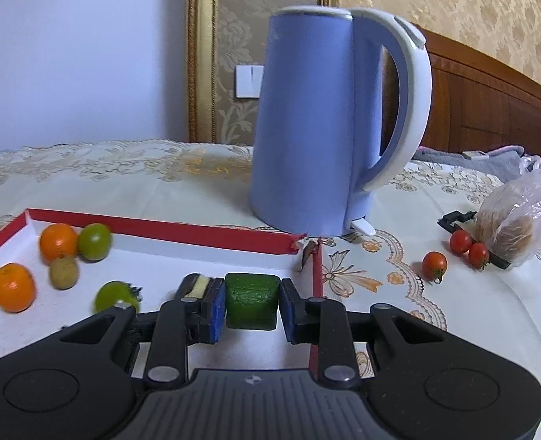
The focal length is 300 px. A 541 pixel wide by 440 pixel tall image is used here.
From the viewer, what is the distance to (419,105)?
0.677 feet

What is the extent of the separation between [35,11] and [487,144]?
5.526 ft

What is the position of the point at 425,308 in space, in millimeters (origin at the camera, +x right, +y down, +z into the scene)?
(135, 77, 228)

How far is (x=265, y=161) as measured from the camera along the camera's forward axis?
1.025 ft

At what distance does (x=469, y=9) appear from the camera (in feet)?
2.505

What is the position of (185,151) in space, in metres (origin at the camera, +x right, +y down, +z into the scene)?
(-0.153, -0.123, 0.517)

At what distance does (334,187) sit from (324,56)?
4.93 inches

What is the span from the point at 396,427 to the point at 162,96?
3.038 feet

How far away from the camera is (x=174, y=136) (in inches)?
34.24

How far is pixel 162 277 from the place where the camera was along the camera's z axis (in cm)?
24.4

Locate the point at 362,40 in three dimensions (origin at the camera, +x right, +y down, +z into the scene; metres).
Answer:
(0.084, -0.157, 0.224)

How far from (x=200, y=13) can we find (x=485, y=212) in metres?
0.742

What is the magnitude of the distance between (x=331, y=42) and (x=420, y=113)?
0.098 metres

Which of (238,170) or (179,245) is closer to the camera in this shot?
(179,245)

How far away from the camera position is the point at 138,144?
1.800 ft

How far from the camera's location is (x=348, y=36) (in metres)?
0.224

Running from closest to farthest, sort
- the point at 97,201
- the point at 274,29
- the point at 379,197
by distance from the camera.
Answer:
1. the point at 274,29
2. the point at 97,201
3. the point at 379,197

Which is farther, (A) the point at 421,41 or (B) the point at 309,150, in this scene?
(B) the point at 309,150

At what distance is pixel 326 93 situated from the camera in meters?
0.250

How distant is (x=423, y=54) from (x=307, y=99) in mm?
114

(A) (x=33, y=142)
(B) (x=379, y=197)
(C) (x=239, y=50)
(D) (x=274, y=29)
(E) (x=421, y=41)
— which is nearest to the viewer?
(E) (x=421, y=41)

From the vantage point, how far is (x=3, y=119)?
0.683 metres

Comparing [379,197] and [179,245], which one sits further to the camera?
[379,197]
